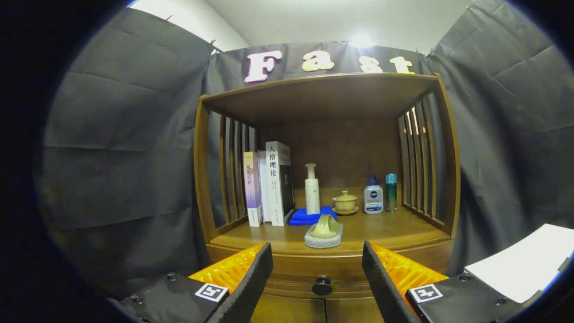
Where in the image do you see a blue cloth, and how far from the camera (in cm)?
(308, 219), 49.9 cm

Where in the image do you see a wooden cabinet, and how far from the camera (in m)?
(327, 256), 0.297 m

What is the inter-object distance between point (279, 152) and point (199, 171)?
9.25 inches

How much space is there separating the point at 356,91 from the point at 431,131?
21.1cm

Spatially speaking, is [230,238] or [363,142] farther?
[363,142]

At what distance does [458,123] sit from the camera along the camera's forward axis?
76.2 centimetres

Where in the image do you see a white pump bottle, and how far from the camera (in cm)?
(312, 189), 56.8 cm

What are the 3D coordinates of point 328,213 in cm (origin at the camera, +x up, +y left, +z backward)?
(-17.1, -11.7, -52.1)

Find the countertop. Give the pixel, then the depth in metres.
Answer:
(388, 230), 0.368 metres

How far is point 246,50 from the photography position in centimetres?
129.9

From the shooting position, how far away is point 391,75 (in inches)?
11.91

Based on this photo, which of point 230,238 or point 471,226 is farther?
point 471,226

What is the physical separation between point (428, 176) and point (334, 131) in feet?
1.23

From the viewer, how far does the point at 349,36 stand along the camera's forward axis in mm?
1985

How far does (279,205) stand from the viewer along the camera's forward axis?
1.677 ft

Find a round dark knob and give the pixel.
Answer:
[322,286]

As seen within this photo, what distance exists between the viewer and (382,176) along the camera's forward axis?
0.60 meters

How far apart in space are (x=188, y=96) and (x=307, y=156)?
94.2 centimetres

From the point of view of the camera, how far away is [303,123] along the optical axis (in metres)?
0.68

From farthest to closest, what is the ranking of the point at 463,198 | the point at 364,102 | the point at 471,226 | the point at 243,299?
the point at 463,198, the point at 471,226, the point at 364,102, the point at 243,299

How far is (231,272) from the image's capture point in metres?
0.09

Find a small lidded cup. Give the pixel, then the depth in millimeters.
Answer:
(345, 202), 547 millimeters

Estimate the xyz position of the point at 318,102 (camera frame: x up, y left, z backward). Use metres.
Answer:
(0.178, -0.079, -0.474)
